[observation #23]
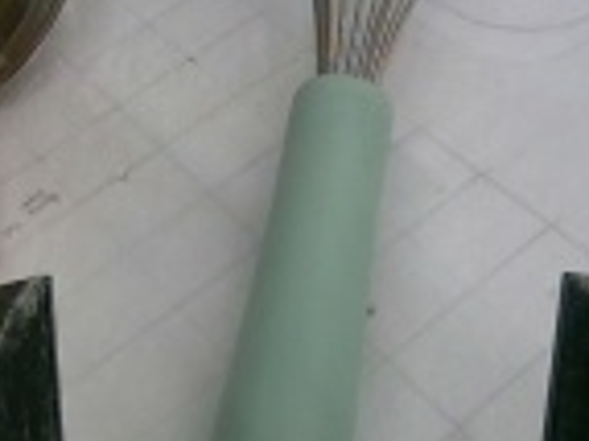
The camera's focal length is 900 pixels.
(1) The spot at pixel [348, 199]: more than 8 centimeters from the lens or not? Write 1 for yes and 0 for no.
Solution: 1
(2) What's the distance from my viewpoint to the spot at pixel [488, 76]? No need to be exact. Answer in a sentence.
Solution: The camera is 22 centimeters from the spot at pixel [488, 76].
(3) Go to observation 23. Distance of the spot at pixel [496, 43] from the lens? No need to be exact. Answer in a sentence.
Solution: The depth is 23 centimeters.
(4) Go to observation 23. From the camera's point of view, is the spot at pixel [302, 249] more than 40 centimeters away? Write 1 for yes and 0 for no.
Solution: 0
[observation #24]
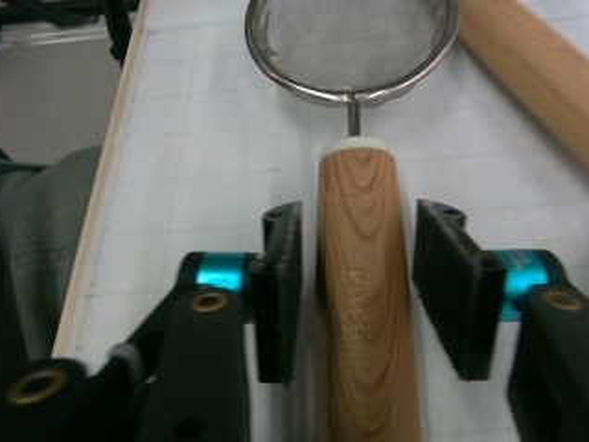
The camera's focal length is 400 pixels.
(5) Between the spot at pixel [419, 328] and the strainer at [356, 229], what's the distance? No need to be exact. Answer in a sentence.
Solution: They're about 3 centimeters apart.
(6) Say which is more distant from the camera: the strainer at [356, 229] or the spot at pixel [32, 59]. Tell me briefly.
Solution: Farther: the spot at pixel [32, 59]
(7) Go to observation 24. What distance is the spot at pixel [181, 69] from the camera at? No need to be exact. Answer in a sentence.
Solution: I'd say 17 centimeters.
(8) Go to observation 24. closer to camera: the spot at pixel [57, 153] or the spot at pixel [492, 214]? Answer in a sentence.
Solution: It looks like the spot at pixel [492, 214] is nearer.
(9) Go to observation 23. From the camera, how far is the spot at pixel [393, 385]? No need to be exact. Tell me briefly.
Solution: 17 centimeters from the camera.
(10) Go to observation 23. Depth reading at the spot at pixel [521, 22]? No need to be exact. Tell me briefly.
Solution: 23 centimeters.
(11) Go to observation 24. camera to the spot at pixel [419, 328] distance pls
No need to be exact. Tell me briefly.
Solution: 10 centimeters, roughly.
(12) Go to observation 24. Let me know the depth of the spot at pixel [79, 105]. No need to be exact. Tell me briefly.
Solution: 112 centimeters.
